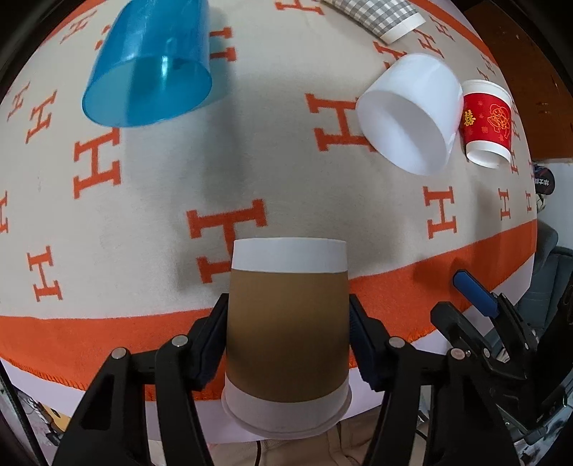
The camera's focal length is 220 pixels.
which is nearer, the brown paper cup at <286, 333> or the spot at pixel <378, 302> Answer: brown paper cup at <286, 333>
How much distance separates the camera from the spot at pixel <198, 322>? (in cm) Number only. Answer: 8.9
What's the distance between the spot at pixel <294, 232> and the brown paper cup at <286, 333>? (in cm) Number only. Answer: 6.8
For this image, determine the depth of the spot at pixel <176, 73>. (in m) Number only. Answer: 0.091
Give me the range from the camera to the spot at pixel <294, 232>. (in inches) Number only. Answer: 5.2
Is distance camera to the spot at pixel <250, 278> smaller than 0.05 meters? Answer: no
